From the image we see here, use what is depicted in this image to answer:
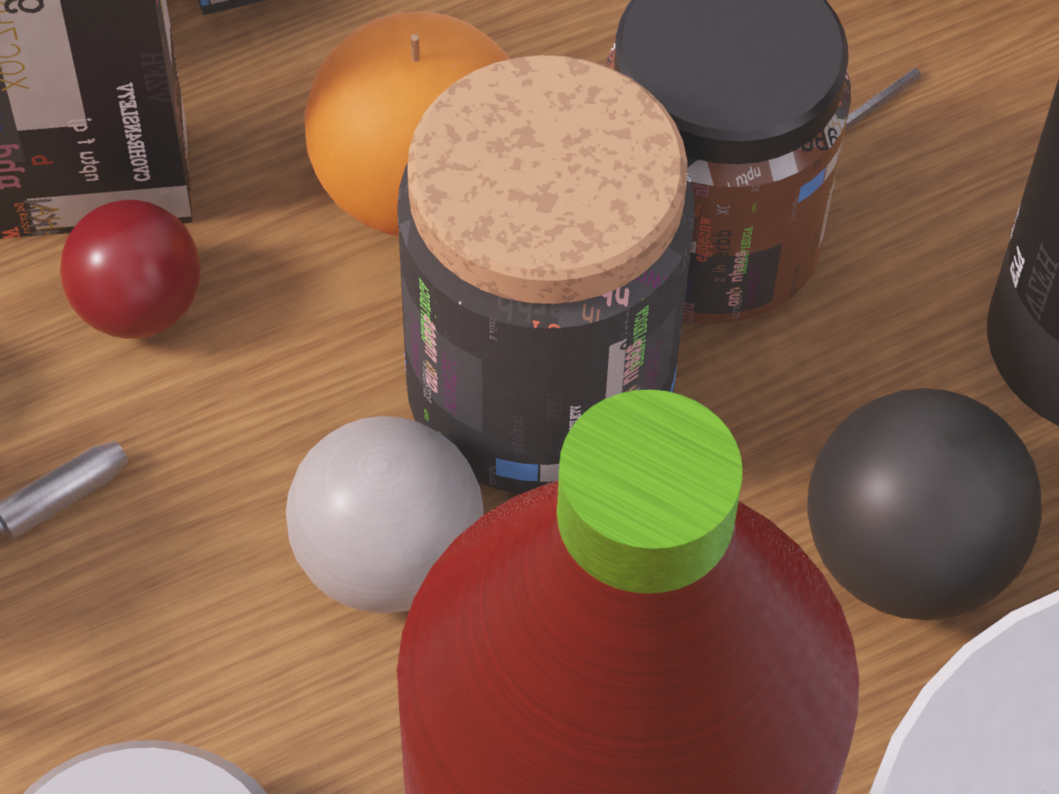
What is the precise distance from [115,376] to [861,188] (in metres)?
0.249

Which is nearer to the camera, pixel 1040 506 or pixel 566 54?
pixel 1040 506

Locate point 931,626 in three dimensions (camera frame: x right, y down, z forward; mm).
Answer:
(118, 68, 749)

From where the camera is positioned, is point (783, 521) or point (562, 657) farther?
point (783, 521)

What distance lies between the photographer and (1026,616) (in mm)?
678

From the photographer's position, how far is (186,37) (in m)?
0.861

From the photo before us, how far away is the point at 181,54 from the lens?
857mm

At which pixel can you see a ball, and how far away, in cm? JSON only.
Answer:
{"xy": [130, 269], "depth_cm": 76.4}

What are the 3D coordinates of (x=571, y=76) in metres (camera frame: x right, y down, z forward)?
(0.012, -0.089, 0.704)

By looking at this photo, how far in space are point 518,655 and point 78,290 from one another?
1.177 feet

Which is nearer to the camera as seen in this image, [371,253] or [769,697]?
[769,697]

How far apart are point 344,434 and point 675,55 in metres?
0.145

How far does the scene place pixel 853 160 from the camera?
83.8cm

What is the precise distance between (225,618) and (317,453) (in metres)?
0.062

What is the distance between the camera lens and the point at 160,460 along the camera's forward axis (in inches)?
30.50

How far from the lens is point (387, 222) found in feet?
2.585

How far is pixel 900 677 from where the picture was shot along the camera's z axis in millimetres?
740

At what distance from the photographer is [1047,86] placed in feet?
2.805
